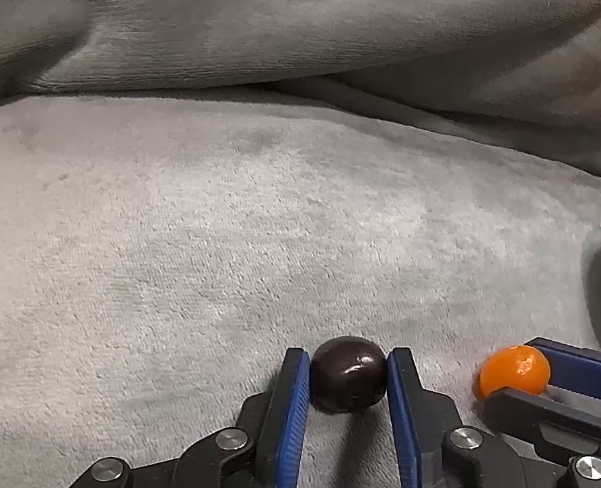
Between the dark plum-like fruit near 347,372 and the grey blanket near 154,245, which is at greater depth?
grey blanket
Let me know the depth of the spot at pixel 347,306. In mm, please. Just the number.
147
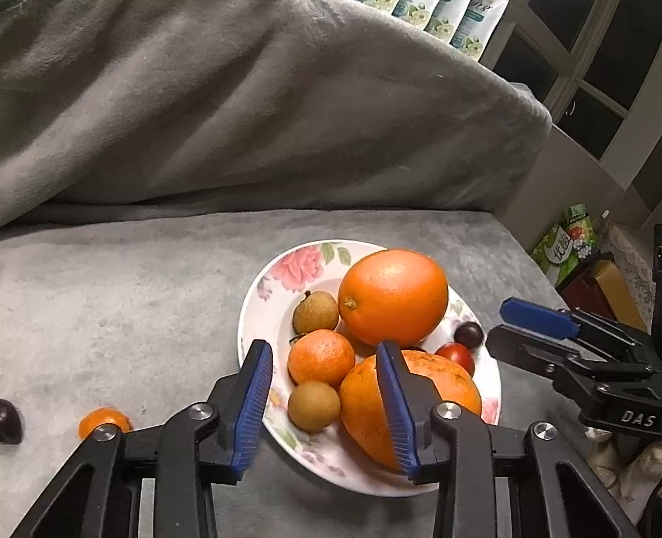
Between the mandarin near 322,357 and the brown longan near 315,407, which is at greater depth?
mandarin
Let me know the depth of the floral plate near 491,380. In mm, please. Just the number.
203
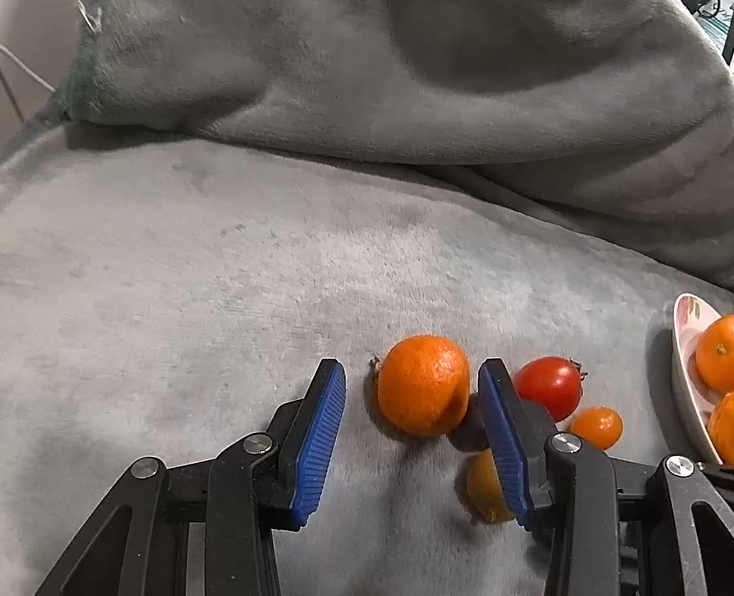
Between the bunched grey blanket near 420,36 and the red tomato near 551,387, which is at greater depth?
bunched grey blanket
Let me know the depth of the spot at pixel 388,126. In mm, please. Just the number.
194
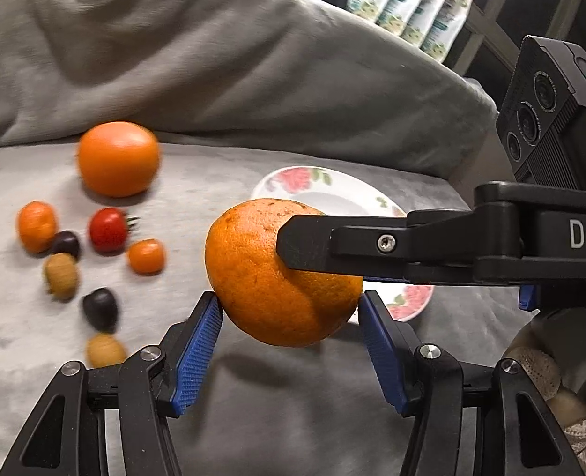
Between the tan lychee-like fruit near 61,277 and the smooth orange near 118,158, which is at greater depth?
smooth orange
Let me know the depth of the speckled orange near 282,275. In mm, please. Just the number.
103
